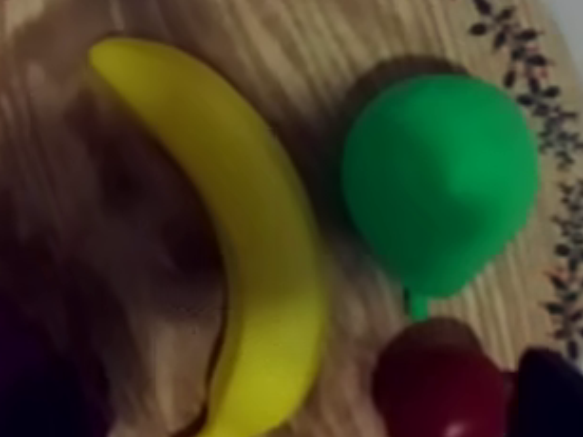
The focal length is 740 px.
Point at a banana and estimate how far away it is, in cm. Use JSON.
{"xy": [188, 105], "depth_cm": 21.6}
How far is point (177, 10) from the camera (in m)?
0.23
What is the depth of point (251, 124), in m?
0.22
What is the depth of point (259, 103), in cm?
24.7
